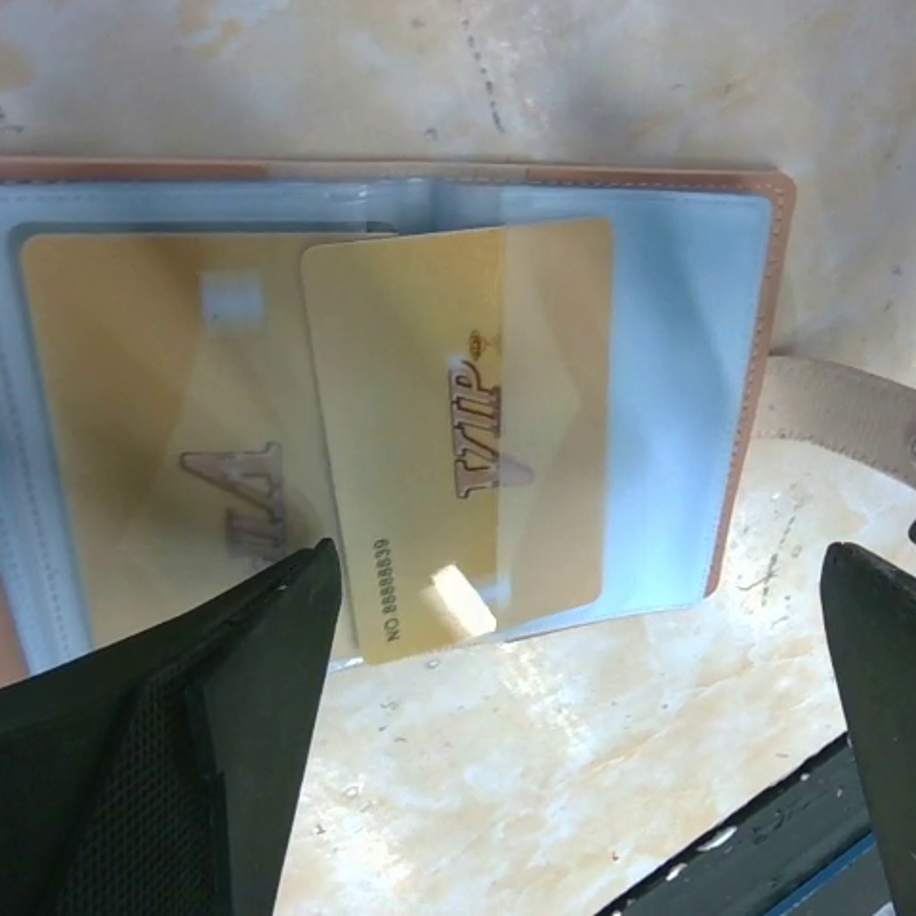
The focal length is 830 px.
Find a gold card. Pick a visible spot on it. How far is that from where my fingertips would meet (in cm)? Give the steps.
Where the fingertips would meet: pixel (578, 565), depth ≈ 14.9 cm
Gold card: pixel (460, 315), depth ≈ 14.1 cm
Forward = object depth - fingertip depth = 14.1 - 14.9 = -0.8 cm
Right of the fingertips ≈ -2.0 cm
Down from the fingertips ≈ -4.4 cm
Straight-line distance = sqrt(forward^2 + right^2 + down^2) = sqrt((-0.8)^2 + (-2.0)^2 + (-4.4)^2) = 4.9 cm
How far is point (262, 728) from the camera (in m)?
0.112
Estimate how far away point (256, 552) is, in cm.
14.6
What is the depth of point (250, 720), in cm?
10.9
